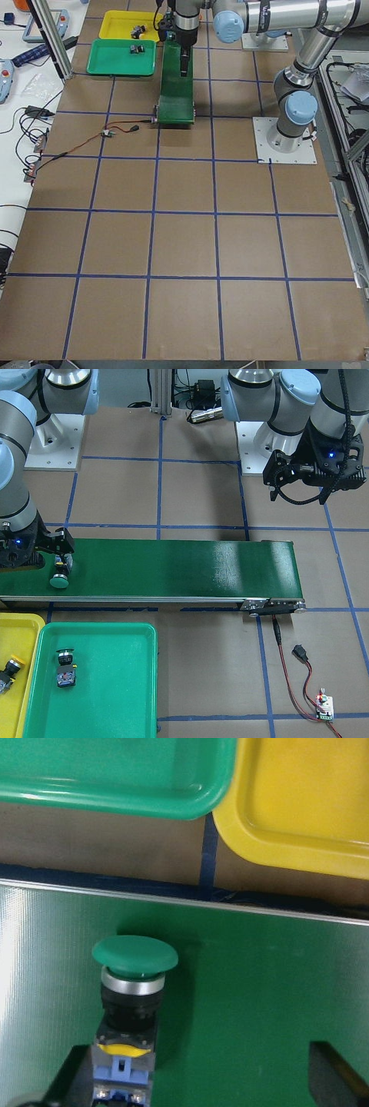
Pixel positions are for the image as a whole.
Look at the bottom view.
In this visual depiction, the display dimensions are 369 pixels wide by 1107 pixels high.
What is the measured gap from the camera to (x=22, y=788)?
203 mm

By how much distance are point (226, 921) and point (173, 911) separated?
1.06 inches

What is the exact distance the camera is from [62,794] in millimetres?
203

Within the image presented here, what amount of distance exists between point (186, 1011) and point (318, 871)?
0.115 meters

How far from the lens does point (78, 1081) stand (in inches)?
4.92

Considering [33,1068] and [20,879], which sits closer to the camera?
[33,1068]

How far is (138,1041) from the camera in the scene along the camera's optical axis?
0.520 ft

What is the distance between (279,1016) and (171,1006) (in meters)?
0.057

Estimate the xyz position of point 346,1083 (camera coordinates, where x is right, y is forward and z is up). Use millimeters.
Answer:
(51, 114, -51)

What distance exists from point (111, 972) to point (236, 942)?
2.52 inches

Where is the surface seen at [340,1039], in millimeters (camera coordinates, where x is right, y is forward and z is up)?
(83, 193, -62)

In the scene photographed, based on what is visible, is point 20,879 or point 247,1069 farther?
point 20,879

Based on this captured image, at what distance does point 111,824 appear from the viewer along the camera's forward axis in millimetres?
236

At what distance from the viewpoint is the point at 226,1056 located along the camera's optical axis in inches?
7.56

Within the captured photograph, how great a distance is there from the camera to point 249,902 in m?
0.249

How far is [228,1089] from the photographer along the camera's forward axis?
0.195 m

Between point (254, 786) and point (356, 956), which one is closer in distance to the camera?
point (356, 956)

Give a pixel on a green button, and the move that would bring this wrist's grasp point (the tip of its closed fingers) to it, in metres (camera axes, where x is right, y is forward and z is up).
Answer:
[134,965], offset (-0.028, -0.003, 0.039)
